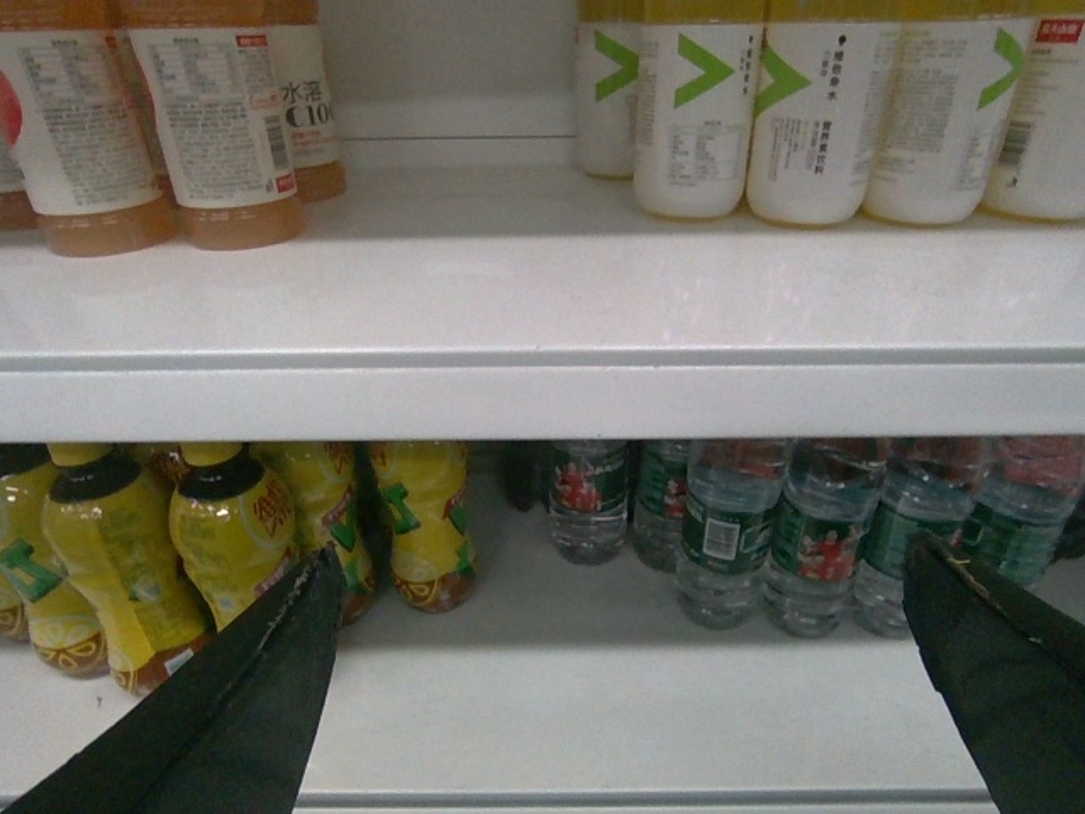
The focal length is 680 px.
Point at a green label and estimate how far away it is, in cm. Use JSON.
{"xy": [721, 541], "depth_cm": 46.7}
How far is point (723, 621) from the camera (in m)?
0.509
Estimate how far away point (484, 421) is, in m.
0.263
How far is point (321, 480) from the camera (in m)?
0.446
